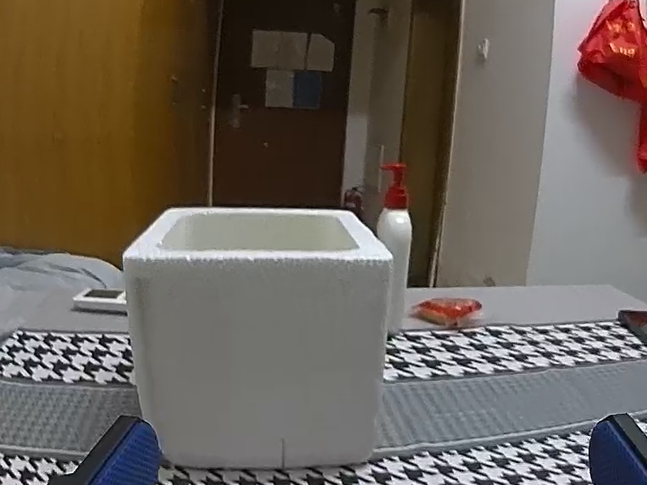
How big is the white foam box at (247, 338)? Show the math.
True size ~ 16.8 cm
Edges: (131, 338), (384, 338)
Size in pixels = 384 - 131 = 253 px
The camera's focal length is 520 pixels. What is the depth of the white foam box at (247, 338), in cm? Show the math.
Depth = focal length * true size / size in pixels = 520 * 16.8 / 253 = 34.5 cm
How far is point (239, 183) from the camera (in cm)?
400.1
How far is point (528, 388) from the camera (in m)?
0.510
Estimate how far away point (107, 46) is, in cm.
131.1
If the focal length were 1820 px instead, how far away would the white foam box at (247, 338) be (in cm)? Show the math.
Depth = focal length * true size / size in pixels = 1820 * 16.8 / 253 = 120.9 cm
